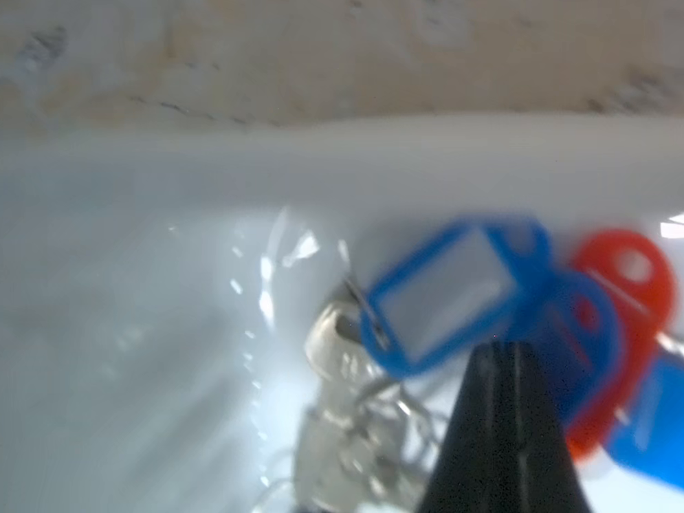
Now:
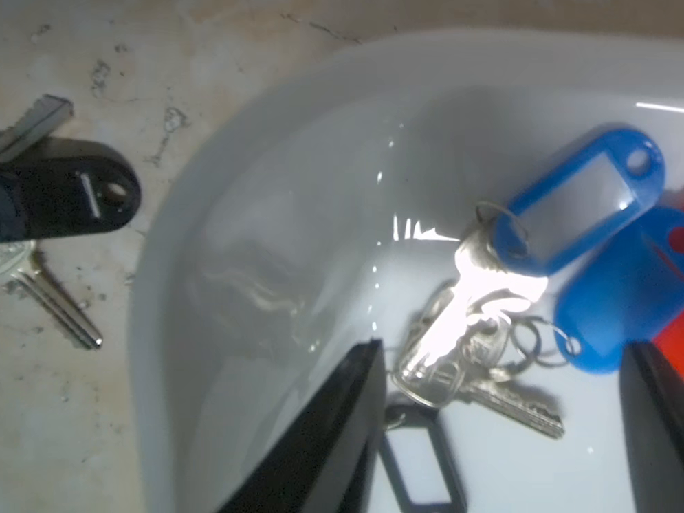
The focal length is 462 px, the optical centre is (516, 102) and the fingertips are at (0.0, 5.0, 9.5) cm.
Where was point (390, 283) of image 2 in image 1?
[277, 380]
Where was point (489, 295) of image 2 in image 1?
[376, 385]
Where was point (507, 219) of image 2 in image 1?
[369, 311]
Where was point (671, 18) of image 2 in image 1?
[543, 54]
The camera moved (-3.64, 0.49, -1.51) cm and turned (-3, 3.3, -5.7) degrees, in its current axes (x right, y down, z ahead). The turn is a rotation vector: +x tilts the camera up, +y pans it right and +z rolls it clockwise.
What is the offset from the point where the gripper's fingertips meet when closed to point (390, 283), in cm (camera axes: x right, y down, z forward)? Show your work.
Match in image 1: (277, 380)
Lens distortion: small
With the camera's turn undone = (277, 380) rotated by (3, -3.3, 5.7) degrees = (224, 330)
Shift in x = 224 - 390 = -166 px
Pixels from centre = 224 - 516 = -292 px
Depth = (focal length * move right - pixels from centre * move ahead) / shift = (462 * (-3.64) - (-292) * (-1.51)) / (-166) = (-1681.68 - 440.92) / (-166) = -2122.6 / (-166) = 12.8 cm
Right of the camera ≈ -3.5 cm
Down from the camera ≈ 4.7 cm
Offset = (right, down, depth) - fingertips = (-3.5, 4.7, 12.8) - (0.0, 5.0, 9.5) = (-3.5, -0.3, 3.3) cm
Would the fingertips close on that exact spot? no
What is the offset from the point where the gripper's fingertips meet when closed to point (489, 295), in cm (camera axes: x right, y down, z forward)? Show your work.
Match in image 1: (376, 385)
Lens distortion: small
With the camera's turn undone = (376, 385) rotated by (3, -3.3, 5.7) degrees = (325, 342)
Shift in x = 325 - 489 = -164 px
Pixels from centre = 325 - 516 = -191 px
Depth = (focal length * move right - pixels from centre * move ahead) / shift = (462 * (-3.64) - (-191) * (-1.51)) / (-164) = (-1681.68 - 288.41) / (-164) = -1970.09 / (-164) = 12.0 cm
Right of the camera ≈ -0.7 cm
Down from the camera ≈ 4.7 cm
Offset = (right, down, depth) - fingertips = (-0.7, 4.7, 12.0) - (0.0, 5.0, 9.5) = (-0.7, -0.3, 2.5) cm
Would the fingertips close on that exact spot? no
